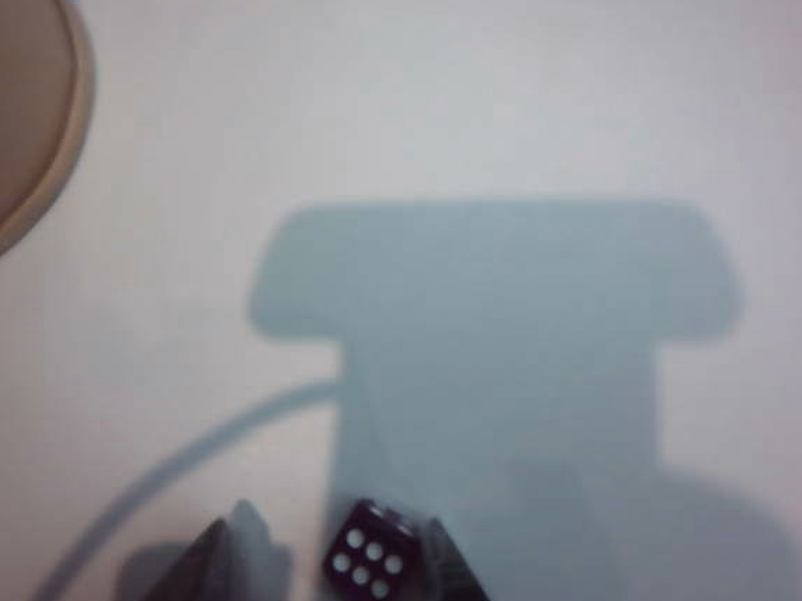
Question: am I lined up on the six-showing purple die to within 2.2 cm
Reply YES or NO.
Answer: YES

